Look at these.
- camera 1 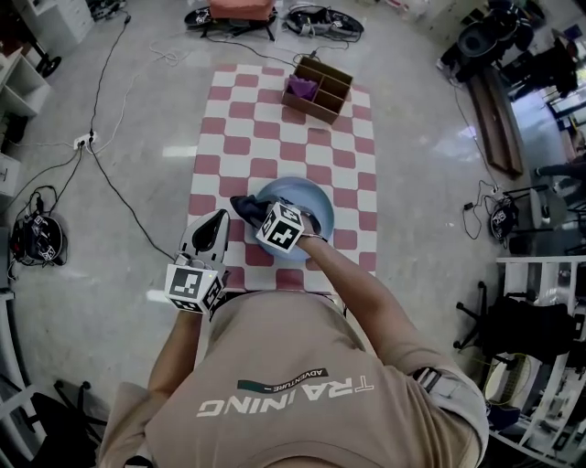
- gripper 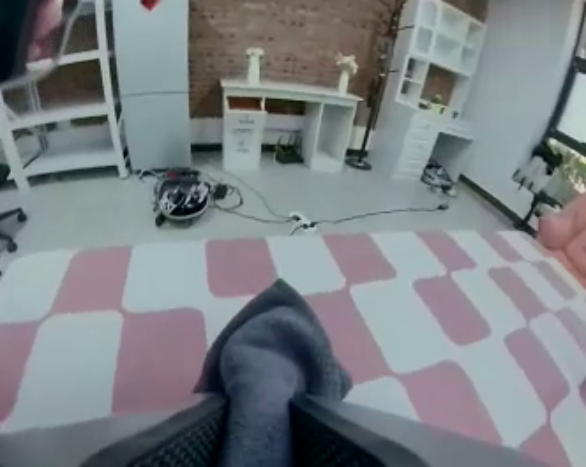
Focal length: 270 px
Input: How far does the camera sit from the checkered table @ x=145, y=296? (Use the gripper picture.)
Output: The checkered table @ x=145, y=296 appears at a camera distance of 0.196 m.
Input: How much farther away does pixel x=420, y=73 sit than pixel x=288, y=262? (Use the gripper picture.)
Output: The difference in camera distance, pixel x=420, y=73 minus pixel x=288, y=262, is 2.325 m.
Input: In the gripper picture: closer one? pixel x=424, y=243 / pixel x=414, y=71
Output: Between pixel x=424, y=243 and pixel x=414, y=71, the one that comes first in depth is pixel x=424, y=243.
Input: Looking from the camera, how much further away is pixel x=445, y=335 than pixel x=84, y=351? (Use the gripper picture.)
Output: Pixel x=445, y=335 is farther from the camera than pixel x=84, y=351 by 0.071 m.
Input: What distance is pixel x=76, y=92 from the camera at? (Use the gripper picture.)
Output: Pixel x=76, y=92 has a depth from the camera of 1.865 m.
